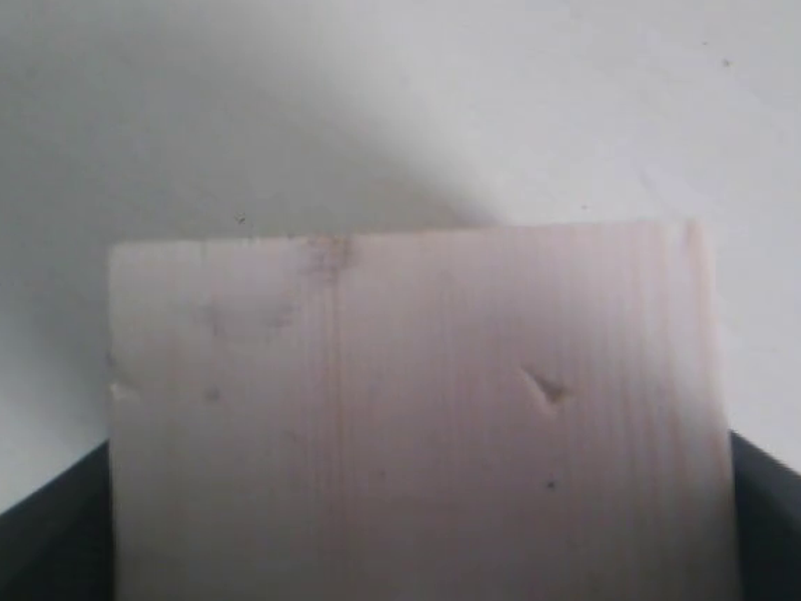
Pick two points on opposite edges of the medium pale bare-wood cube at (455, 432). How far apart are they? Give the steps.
Actual span ≈ 6.8 cm
Endpoints: (111, 446), (724, 422)
Span in pixels = √((724 - 111)² + (446 - 422)²) = 613 px
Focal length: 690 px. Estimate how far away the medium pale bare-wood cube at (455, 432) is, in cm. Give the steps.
Distance from the camera = focal length × actual span / span in pixels = 690 × 6.8 / 613 = 7.7 cm
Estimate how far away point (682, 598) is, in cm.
7.5
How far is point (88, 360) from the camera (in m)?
0.183
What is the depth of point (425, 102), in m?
0.184
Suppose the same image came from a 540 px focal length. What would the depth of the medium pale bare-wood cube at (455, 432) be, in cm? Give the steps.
Distance from the camera = focal length × actual span / span in pixels = 540 × 6.8 / 613 = 6.0 cm
